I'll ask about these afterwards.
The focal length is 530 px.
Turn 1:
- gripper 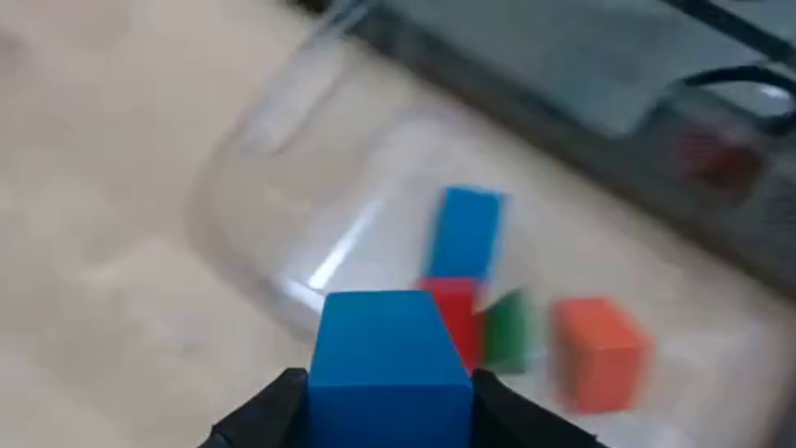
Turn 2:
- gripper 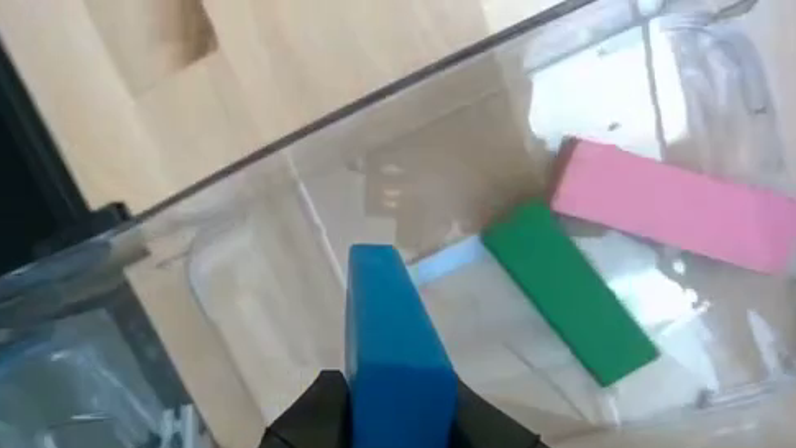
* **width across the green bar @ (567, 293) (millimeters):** 24
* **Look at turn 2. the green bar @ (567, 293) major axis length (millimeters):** 75
